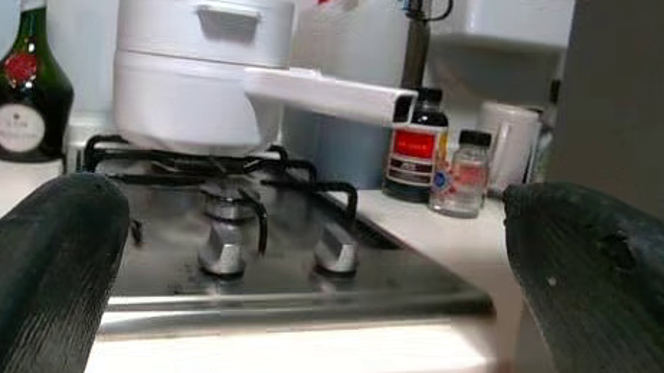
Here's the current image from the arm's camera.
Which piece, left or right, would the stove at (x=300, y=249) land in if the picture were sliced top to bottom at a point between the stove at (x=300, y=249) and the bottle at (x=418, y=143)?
Left.
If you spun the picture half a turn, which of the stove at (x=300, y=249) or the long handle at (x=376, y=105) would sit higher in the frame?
The stove.
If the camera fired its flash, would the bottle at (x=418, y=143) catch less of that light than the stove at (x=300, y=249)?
Yes.
